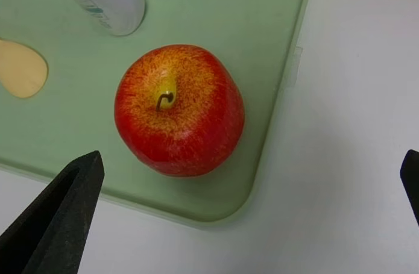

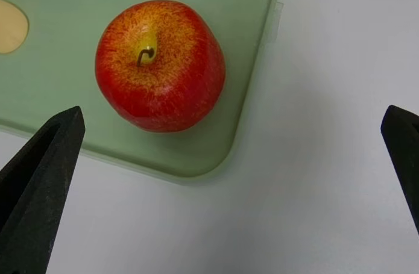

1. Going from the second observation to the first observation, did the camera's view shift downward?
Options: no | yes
no
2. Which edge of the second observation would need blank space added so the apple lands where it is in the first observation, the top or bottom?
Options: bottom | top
top
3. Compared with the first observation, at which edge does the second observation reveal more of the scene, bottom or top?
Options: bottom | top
bottom
